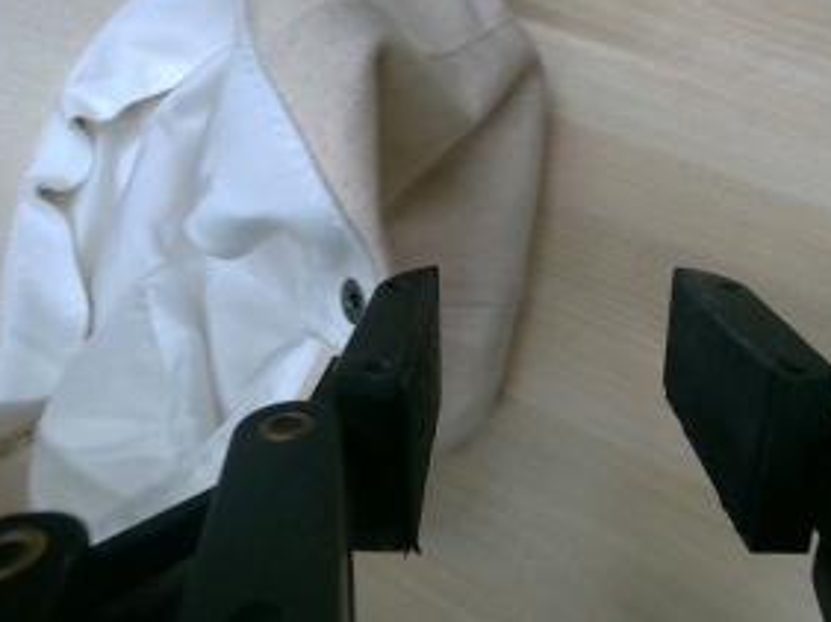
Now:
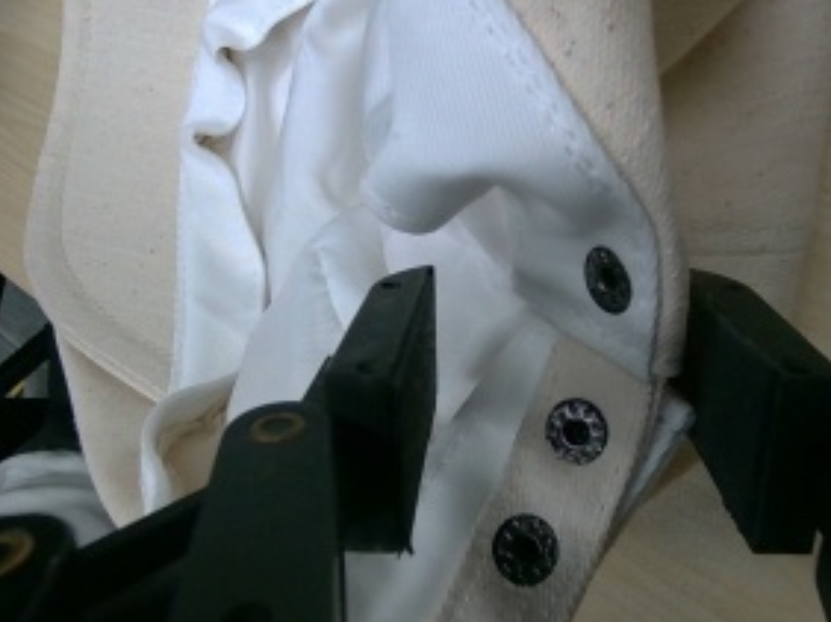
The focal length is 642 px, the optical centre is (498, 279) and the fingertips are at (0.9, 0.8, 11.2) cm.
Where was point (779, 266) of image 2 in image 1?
[495, 316]
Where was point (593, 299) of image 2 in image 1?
[345, 315]
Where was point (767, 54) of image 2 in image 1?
[493, 172]
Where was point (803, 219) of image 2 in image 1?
[512, 285]
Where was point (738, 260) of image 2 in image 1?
[467, 309]
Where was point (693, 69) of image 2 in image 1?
[443, 177]
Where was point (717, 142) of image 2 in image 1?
[462, 228]
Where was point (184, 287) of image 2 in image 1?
[1, 323]
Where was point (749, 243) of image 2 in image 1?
[475, 297]
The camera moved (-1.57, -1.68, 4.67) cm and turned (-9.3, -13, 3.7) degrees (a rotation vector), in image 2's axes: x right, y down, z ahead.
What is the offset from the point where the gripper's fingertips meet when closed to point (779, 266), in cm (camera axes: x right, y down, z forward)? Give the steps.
In image 1: (495, 316)
Lens distortion: small
With the camera's turn undone = (495, 316) rotated by (9.3, 13, -3.7) degrees = (643, 206)
Shift in x = 643 − 779 = -136 px
Pixels from centre = 643 − 498 = 145 px
Depth = (focal length × move right − pixels from centre × move ahead) / shift = (642 × (-1.57) − 145 × 4.67) / (-136) = (-1007.94 − 677.15) / (-136) = -1685.09 / (-136) = 12.4 cm
Right of the camera = (x − centre x) × depth / focal length = (779 − 498) × 12.4 / 642 = 5.4 cm
Down from the camera = (y − centre y) × depth / focal length = (266 − 279) × 12.4 / 642 = -0.3 cm
From the fingertips = (right, down, depth) − fingertips = (5.4, -0.3, 12.4) − (0.9, 0.8, 11.2) = (4.5, -1.1, 1.2) cm
Between the fingers? maybe
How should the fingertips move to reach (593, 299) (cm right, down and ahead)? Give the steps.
In image 1: (345, 315)
Lens distortion: small
With the camera's turn undone = (345, 315) rotated by (9.3, 13, -3.7) degrees = (493, 215)
Shift in x = 493 − 593 = -100 px
Pixels from centre = 493 − 498 = -5 px
Depth = (focal length × move right − pixels from centre × move ahead) / shift = (642 × (-1.57) − (-5) × 4.67) / (-100) = (-1007.94 − (-23.35)) / (-100) = -984.59 / (-100) = 9.8 cm
Right of the camera = (x − centre x) × depth / focal length = (593 − 498) × 9.8 / 642 = 1.5 cm
Down from the camera = (y − centre y) × depth / focal length = (299 − 279) × 9.8 / 642 = 0.3 cm
From the fingertips = (right, down, depth) − fingertips = (1.5, 0.3, 9.8) − (0.9, 0.8, 11.2) = (0.6, -0.5, -1.4) cm
Between the fingers? yes
